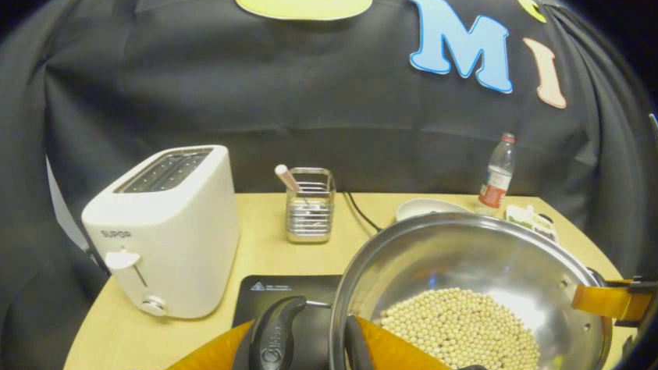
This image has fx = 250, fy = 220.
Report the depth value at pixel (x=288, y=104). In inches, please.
19.5 inches.
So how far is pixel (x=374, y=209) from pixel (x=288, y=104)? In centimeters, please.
31.2 centimeters
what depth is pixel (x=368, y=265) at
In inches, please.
The depth is 6.8 inches.
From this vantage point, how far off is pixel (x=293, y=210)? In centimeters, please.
It's roughly 40.1 centimeters from the lens.
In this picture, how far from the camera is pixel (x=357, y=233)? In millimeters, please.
About 442 millimeters from the camera.
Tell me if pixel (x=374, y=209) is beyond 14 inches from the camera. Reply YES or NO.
YES
